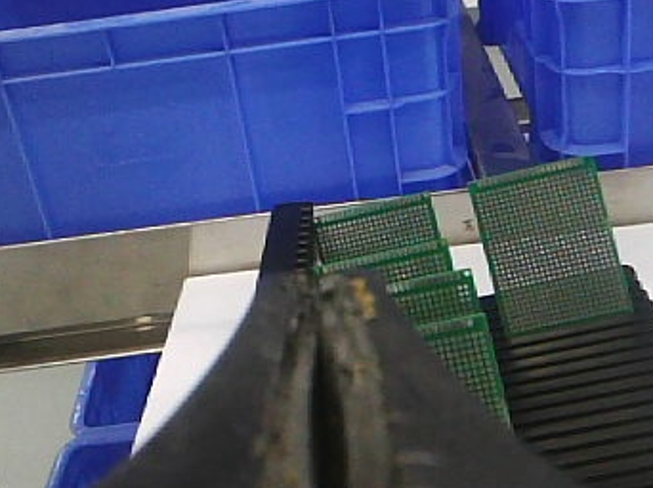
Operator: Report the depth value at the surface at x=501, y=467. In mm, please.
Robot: That's 77mm.
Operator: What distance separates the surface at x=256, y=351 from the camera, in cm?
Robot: Depth: 10.1cm.
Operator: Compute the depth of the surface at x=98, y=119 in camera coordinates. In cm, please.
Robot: I'd say 56.6cm.
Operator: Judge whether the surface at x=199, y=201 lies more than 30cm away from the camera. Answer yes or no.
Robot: Yes
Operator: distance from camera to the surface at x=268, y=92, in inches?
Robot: Close to 22.0in.
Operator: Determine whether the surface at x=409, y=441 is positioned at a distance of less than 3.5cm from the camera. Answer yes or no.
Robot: No
